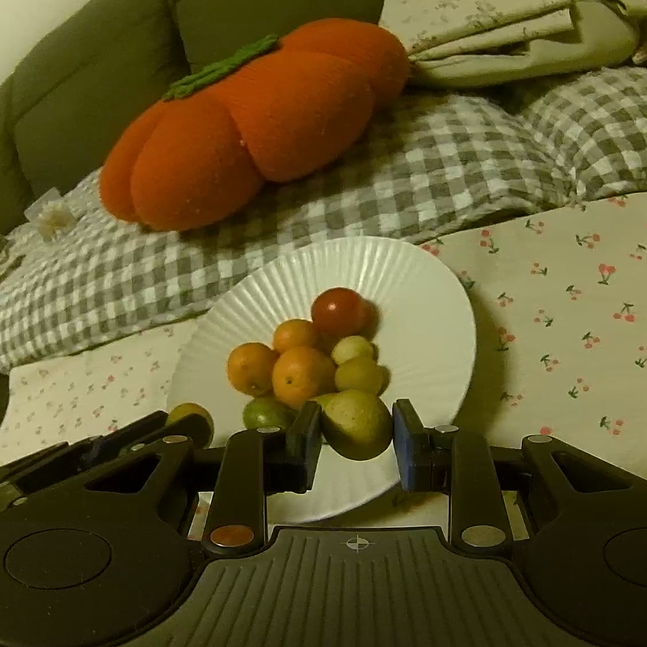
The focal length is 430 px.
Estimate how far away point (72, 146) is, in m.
0.80
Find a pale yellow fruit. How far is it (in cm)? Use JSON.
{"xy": [350, 347], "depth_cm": 27.2}
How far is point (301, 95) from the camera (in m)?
0.31
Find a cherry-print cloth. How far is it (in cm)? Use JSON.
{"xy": [624, 340], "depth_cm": 22.7}
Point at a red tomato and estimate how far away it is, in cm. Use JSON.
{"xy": [340, 311], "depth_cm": 27.7}
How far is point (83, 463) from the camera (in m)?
0.19
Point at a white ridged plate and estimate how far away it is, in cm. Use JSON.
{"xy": [426, 329], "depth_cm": 26.0}
